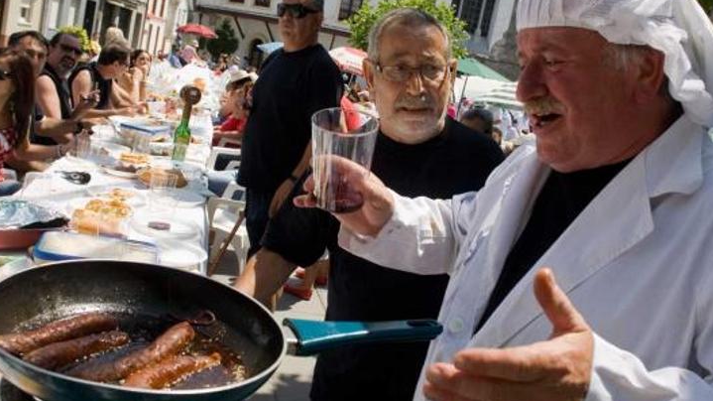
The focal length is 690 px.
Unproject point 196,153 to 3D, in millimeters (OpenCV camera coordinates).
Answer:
(-1386, -410, 6030)

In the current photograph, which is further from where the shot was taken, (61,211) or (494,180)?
(61,211)

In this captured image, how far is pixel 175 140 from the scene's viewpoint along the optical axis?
5380 mm

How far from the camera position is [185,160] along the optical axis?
18.1 ft

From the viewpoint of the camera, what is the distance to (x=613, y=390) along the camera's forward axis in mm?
974

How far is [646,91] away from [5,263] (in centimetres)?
191

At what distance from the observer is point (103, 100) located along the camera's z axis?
7.55 m

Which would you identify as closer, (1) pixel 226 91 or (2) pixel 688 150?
(2) pixel 688 150

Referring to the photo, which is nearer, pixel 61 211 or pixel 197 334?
pixel 197 334

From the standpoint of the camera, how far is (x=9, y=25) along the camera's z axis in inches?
1110

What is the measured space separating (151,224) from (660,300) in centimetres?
240

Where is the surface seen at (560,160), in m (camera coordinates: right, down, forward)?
(0.46, -0.09, 1.54)

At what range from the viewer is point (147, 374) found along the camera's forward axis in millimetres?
1183

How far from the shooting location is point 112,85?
7.71 metres

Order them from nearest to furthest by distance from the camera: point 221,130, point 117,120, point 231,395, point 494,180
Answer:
point 231,395 → point 494,180 → point 117,120 → point 221,130

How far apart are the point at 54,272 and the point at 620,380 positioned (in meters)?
1.09

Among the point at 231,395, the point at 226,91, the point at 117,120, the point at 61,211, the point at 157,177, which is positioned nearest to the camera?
the point at 231,395

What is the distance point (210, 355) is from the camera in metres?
1.36

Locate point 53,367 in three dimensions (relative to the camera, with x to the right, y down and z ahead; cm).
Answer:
(-50, 28, 116)

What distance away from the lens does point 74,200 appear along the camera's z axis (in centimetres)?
344

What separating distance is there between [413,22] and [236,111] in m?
6.60

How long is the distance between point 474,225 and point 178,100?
7390mm

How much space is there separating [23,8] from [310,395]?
32.7 m
